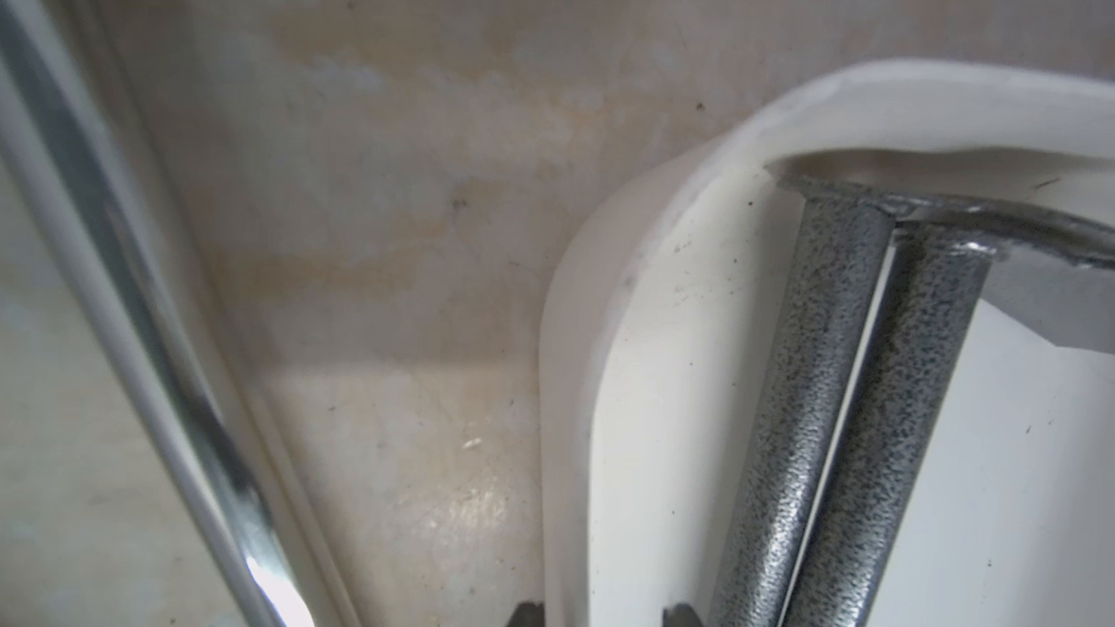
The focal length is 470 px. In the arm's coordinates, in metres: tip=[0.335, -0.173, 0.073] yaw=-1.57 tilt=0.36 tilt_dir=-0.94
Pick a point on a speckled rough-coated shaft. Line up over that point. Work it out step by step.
Speckled rough-coated shaft: at (844, 227)
Spot straight below the gripper: (530, 461)
Gap right in the image ≈ 0.078 m
Gap up in the image ≈ 0.067 m
Image right, in the arm's axes = (cos(yaw), sin(yaw)) = (cos(-1.57), sin(-1.57)) = (0.001, -1.000)
Image up, in the arm's axes = (-sin(yaw), cos(yaw)) = (1.000, 0.001)
Move = gap right * image right + gap up * image up = 0.078 * (0.001, -1.000) + 0.067 * (1.000, 0.001) = (0.067, -0.078) m
New position = tip + move = (0.335, -0.173) + (0.067, -0.078) = (0.402, -0.251) m
Length of the move = sqrt(0.067^2 + (-0.078)^2) = 0.103 m
Already lined up (within 0.02 m)? 0.103 >= 0.02, so no
